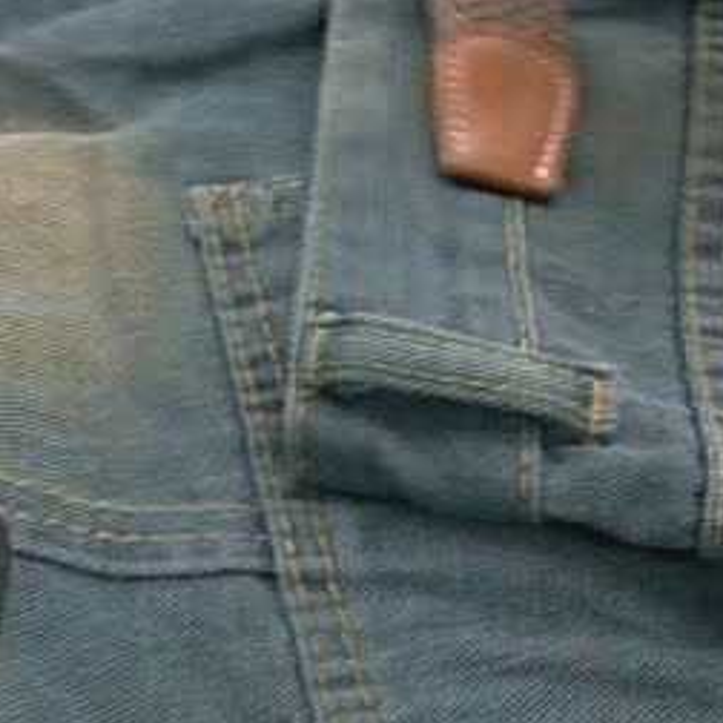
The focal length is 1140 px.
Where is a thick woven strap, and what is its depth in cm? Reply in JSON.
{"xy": [506, 84], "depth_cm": 24.7}
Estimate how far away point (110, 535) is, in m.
0.22
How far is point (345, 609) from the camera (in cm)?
21.1
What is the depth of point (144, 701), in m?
0.20
